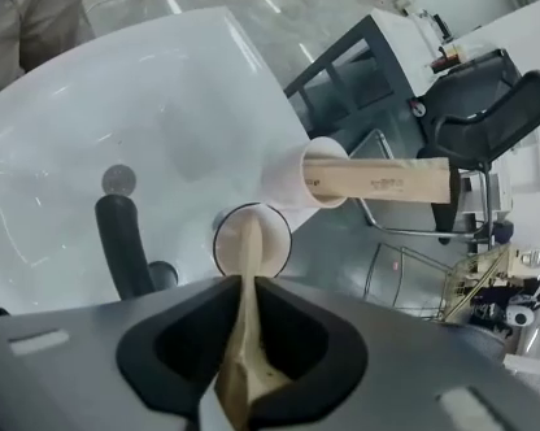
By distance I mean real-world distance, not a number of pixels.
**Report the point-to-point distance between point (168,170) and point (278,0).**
2.007 m

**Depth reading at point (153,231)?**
0.220 m

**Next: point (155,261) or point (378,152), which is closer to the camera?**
Point (155,261)

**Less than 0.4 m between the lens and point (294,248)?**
No

